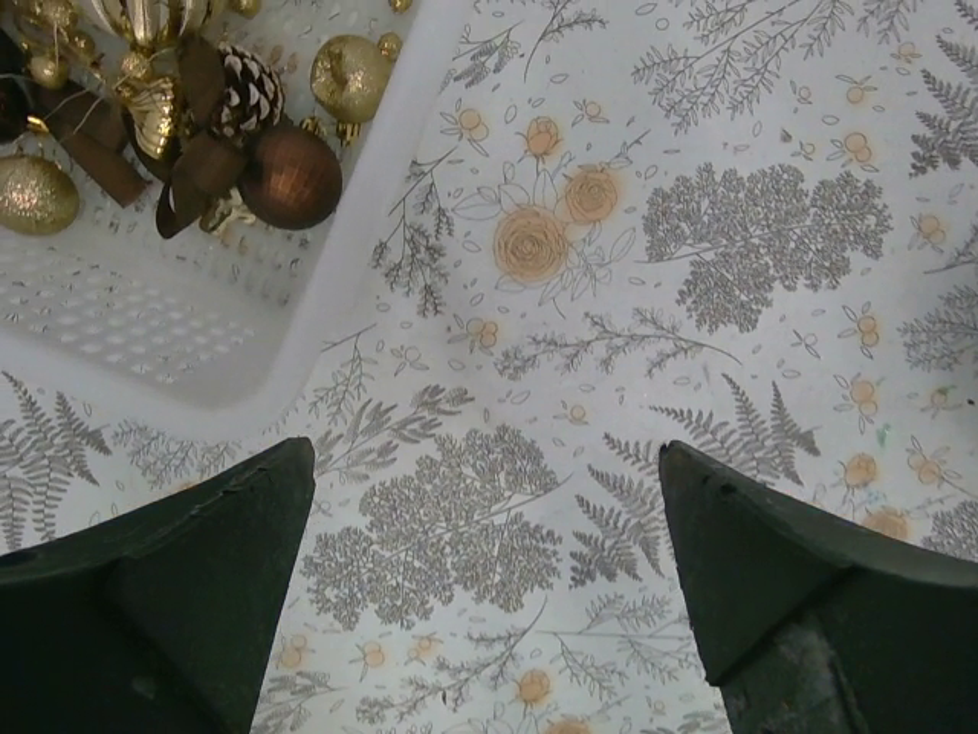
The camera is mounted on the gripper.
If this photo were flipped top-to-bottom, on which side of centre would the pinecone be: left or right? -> left
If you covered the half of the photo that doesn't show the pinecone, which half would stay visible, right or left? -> left
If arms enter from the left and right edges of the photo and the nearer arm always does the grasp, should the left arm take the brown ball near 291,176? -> yes
